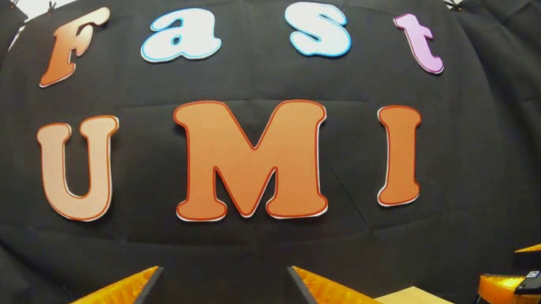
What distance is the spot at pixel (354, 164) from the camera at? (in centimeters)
66.2 cm

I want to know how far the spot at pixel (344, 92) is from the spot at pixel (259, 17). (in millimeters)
367 mm

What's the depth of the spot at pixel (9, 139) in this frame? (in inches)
20.8 in

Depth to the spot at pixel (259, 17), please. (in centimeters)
69.4 cm

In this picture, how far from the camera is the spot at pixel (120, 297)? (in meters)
0.088 m

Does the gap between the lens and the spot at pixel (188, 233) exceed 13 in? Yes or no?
Yes

